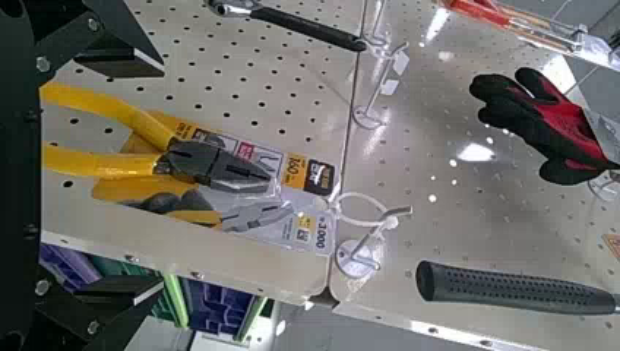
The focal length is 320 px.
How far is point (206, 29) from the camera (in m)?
0.385
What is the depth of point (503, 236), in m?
0.322
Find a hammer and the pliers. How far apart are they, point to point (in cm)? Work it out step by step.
Hammer: pixel (512, 285), depth ≈ 19.9 cm
Pliers: pixel (205, 163), depth ≈ 18.1 cm
Gap in the image plane ≈ 20.4 cm
Depth gap = 19.9 - 18.1 = 1.8 cm
Total distance = √(gap in the image plane² + depth gap²) = √(20.4² + 1.8²) = 20.5 cm
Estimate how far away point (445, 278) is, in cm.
18.9
